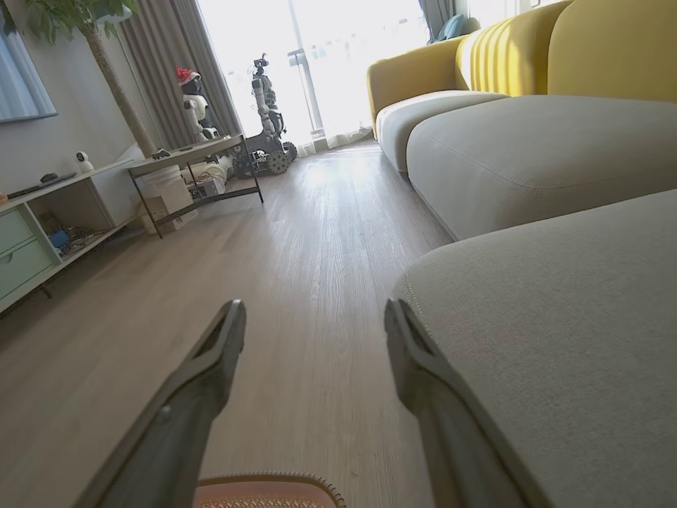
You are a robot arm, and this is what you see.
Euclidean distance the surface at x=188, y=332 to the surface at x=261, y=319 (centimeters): 27
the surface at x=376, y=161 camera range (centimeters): 280
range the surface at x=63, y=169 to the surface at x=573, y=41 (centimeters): 294
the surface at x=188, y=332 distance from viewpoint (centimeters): 117
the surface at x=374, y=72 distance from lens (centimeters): 285
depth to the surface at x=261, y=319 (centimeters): 113
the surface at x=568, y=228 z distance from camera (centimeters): 45
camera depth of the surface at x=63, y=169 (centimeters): 230
